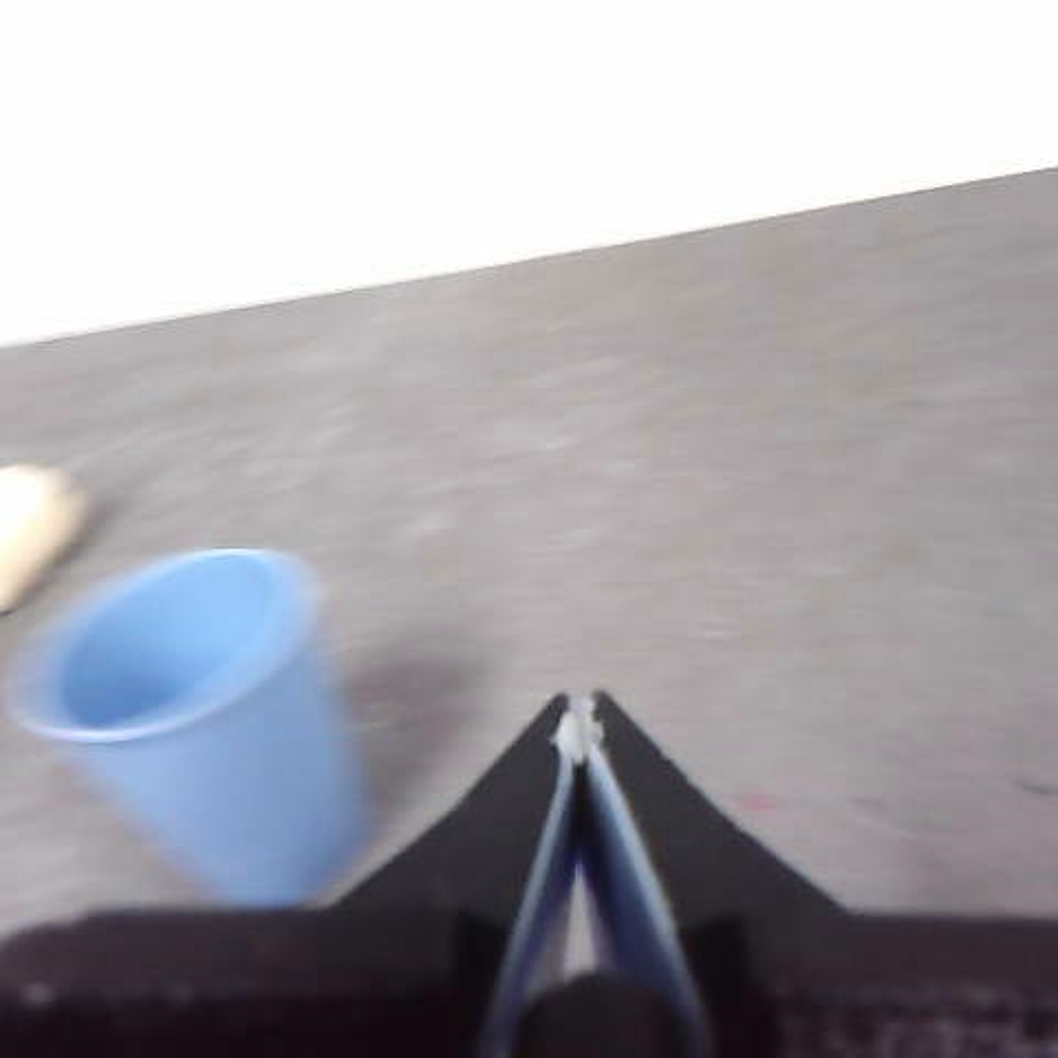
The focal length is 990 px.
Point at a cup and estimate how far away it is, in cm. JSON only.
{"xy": [272, 787], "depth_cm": 30.8}
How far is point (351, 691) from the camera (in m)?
0.418
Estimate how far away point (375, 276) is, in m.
0.785
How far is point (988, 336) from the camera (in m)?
0.536
